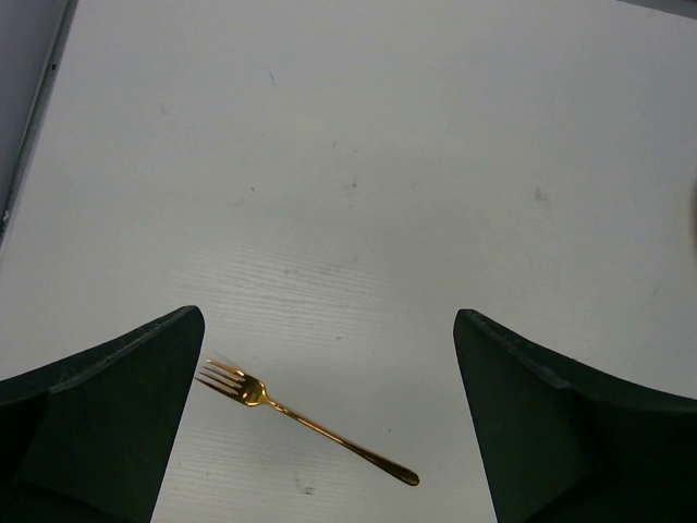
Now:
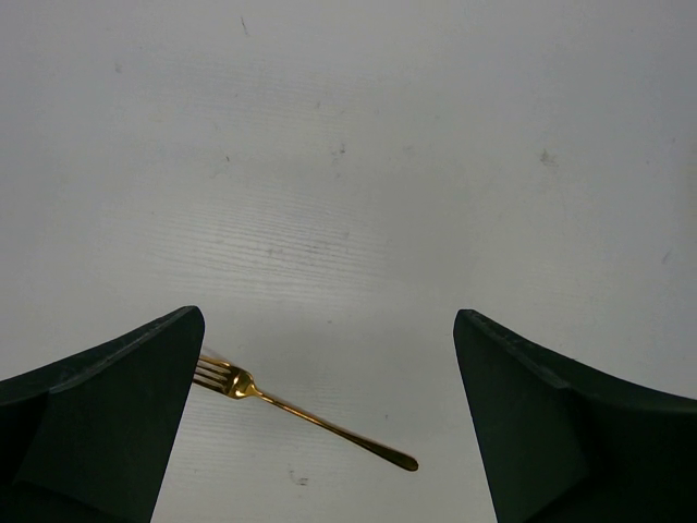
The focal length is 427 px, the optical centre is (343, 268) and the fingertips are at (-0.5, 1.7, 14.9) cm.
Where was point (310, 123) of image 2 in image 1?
[327, 160]
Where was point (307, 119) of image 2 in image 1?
[324, 156]
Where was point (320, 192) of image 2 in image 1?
[333, 220]
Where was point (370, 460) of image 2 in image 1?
[374, 473]
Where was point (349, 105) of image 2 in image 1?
[361, 145]
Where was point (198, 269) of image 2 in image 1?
[221, 285]
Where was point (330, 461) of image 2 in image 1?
[335, 472]
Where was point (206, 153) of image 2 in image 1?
[233, 183]
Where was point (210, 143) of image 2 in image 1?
[237, 175]
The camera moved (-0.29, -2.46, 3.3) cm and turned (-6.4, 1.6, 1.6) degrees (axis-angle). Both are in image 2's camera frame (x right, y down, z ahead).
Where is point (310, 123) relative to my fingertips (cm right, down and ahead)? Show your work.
Same point in image 1: (327, 160)
Lens distortion: small
Corrected for the turn = (327, 160) rotated by (6.4, -1.6, -1.6) degrees = (310, 108)
Shift in y = 108 - 123 = -15 px
Pixels from centre = 108 - 268 = -160 px
Depth = (focal length × move down - pixels from centre × move ahead) / shift = (427 × (-2.46) - (-160) × 3.3) / (-15) = (-1050.42 - (-528)) / (-15) = -522.42 / (-15) = 34.8 cm
Right of the camera = (x - centre x) × depth / focal length = (310 - 343) × 34.8 / 427 = -2.7 cm
Down from the camera = (y - centre y) × depth / focal length = (123 - 268) × 34.8 / 427 = -11.8 cm
From the fingertips = (right, down, depth) - fingertips = (-2.7, -11.8, 34.8) - (-0.5, 1.7, 14.9) = (-2.2, -13.5, 19.9) cm
Between the fingers? no
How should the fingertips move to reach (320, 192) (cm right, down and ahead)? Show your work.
Same point in image 1: (333, 220)
Lens distortion: small
Corrected for the turn = (333, 220) rotated by (6.4, -1.6, -1.6) degrees = (319, 171)
Shift in y = 171 - 192 = -21 px
Pixels from centre = 171 - 268 = -97 px
Depth = (focal length × move down - pixels from centre × move ahead) / shift = (427 × (-2.46) - (-97) × 3.3) / (-21) = (-1050.42 - (-320.1)) / (-21) = -730.32 / (-21) = 34.8 cm
Right of the camera = (x - centre x) × depth / focal length = (320 - 343) × 34.8 / 427 = -1.9 cm
Down from the camera = (y - centre y) × depth / focal length = (192 - 268) × 34.8 / 427 = -6.2 cm
From the fingertips = (right, down, depth) - fingertips = (-1.9, -6.2, 34.8) - (-0.5, 1.7, 14.9) = (-1.4, -7.9, 19.9) cm
Between the fingers? no
